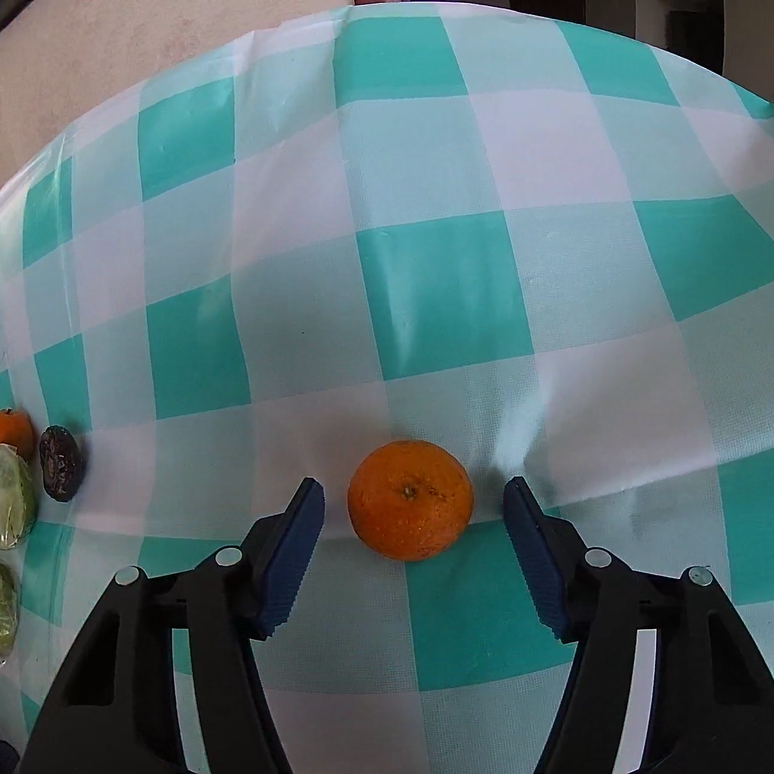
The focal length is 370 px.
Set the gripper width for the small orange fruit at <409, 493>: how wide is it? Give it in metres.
0.036 meters.
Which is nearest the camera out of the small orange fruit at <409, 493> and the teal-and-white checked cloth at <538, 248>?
The small orange fruit.
